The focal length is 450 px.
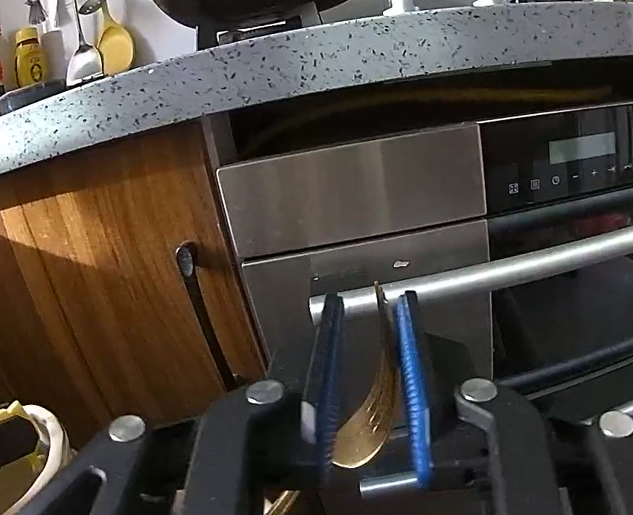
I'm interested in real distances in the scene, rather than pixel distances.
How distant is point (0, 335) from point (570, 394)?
2.018ft

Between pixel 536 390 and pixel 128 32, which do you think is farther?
pixel 128 32

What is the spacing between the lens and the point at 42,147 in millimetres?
282

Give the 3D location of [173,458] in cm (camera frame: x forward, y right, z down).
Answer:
(7.2, -2.6, 3.7)

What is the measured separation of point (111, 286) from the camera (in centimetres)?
35.8

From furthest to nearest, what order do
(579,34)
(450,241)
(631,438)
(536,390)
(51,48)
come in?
(51,48)
(536,390)
(450,241)
(579,34)
(631,438)

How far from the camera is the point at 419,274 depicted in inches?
13.79

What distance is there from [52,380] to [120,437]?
0.433 metres

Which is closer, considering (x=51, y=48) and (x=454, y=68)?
(x=454, y=68)

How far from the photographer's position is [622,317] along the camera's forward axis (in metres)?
0.376

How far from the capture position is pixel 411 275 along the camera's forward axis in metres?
0.351

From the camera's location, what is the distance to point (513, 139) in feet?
1.006

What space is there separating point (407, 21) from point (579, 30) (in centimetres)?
12.9

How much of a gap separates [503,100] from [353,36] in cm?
17.1

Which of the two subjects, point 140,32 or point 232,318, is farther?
point 140,32

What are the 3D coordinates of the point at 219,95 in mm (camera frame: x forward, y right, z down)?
(269, -65, -102)

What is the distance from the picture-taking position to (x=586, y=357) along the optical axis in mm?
395

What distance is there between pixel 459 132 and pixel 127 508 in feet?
1.019

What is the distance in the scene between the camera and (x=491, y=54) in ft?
0.837

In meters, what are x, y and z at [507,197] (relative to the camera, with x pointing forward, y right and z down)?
(0.326, 0.150, -0.045)

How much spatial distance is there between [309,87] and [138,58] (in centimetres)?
69.8

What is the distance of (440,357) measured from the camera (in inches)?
3.76

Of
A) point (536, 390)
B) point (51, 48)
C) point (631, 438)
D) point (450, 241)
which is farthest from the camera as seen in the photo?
point (51, 48)
